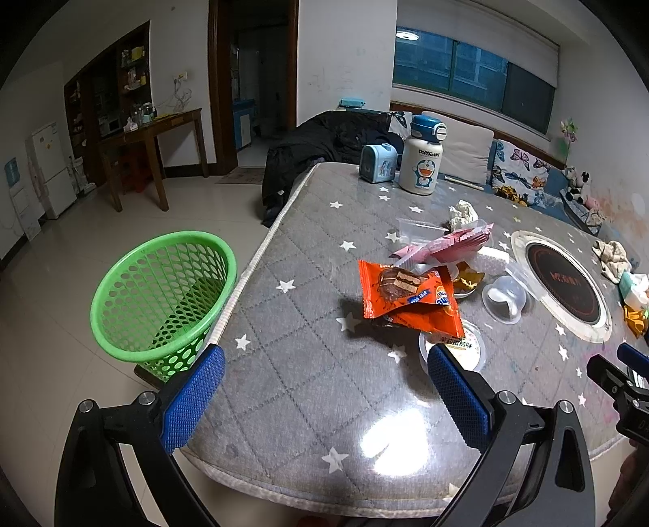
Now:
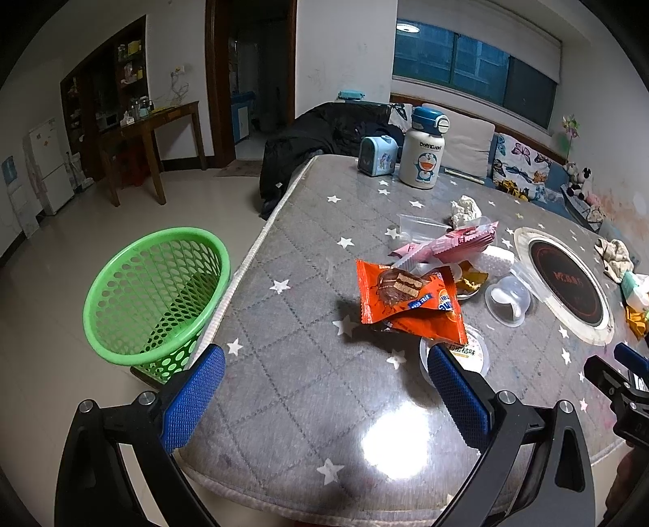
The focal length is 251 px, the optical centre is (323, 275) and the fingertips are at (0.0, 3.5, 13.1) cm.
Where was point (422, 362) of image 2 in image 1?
[422, 356]
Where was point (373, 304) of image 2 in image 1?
[375, 300]
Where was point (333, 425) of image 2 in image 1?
[337, 415]
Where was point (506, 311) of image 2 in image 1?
[502, 309]
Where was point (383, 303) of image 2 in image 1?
[383, 299]
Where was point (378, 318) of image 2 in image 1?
[379, 313]
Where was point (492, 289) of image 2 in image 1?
[488, 288]
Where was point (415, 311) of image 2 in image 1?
[414, 305]
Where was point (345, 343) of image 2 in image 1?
[348, 338]
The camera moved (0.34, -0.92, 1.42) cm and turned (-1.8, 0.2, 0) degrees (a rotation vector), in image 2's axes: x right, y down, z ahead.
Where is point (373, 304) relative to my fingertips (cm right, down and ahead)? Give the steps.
In image 1: (375, 300)
Lens distortion: small
With the camera's turn undone = (375, 300) rotated by (1.8, -0.2, 0) degrees = (374, 292)
Parallax in y = 292 - 304 = -12 px
Pixels from centre = 292 - 275 = 17 px
Depth = (focal length · move down - pixels from centre · move ahead) / parallax = (251 · (-0.92) - 17 · 1.42) / (-12) = (-230.92 - 24.14) / (-12) = -255.06 / (-12) = 21.3 cm
Right of the camera = (x - centre x) · depth / focal length = (373 - 323) · 21.3 / 251 = 4.2 cm
Down from the camera = (y - centre y) · depth / focal length = (304 - 275) · 21.3 / 251 = 2.5 cm
Offset = (right, down, depth) - fingertips = (4.2, 2.5, 21.3) - (0.0, 3.5, 13.1) = (4.2, -1.0, 8.2) cm
Would the fingertips close on that exact spot? no
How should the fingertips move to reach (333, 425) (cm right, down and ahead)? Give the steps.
In image 1: (337, 415)
Lens distortion: too large to triangulate
Depth ≈ 17.5 cm
Right of the camera ≈ 0.8 cm
Down from the camera ≈ 12.0 cm
Offset = (right, down, depth) - fingertips = (0.8, 12.0, 17.5) - (0.0, 3.5, 13.1) = (0.8, 8.5, 4.4) cm
Would the fingertips close on that exact spot? no
